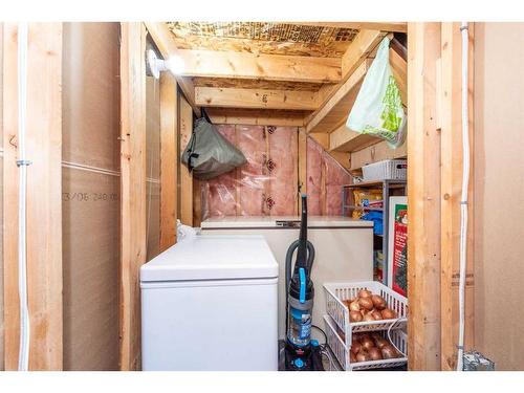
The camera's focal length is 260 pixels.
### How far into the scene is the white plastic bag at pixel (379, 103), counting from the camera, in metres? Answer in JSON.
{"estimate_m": 1.26}

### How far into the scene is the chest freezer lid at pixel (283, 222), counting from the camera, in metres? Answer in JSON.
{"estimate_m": 1.79}

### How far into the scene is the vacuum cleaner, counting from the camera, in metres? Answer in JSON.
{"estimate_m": 1.42}

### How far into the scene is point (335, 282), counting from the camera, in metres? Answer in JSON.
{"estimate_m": 1.78}

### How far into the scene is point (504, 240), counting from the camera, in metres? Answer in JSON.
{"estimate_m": 0.88}

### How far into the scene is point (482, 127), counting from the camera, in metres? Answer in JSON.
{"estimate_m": 0.94}

